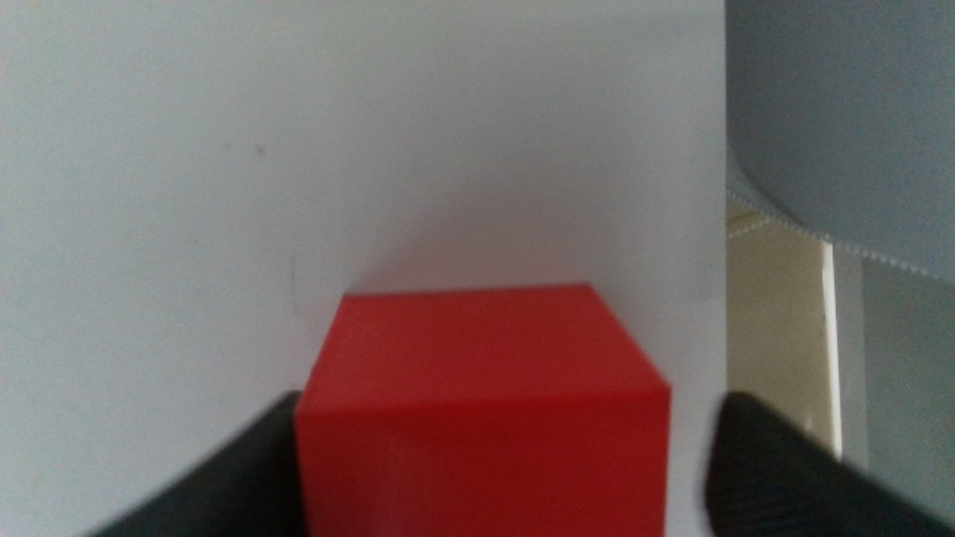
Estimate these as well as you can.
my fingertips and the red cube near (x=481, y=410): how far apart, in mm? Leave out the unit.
28
